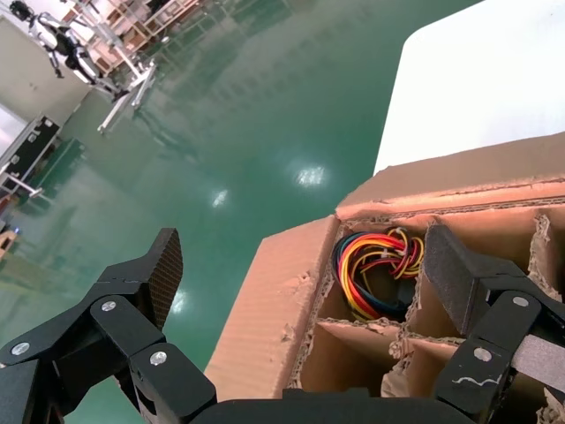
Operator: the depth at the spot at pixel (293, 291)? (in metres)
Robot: 0.351 m from the camera.
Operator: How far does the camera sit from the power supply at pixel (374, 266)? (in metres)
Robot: About 0.356 m from the camera.
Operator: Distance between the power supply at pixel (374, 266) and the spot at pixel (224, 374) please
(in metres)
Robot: approx 0.176 m
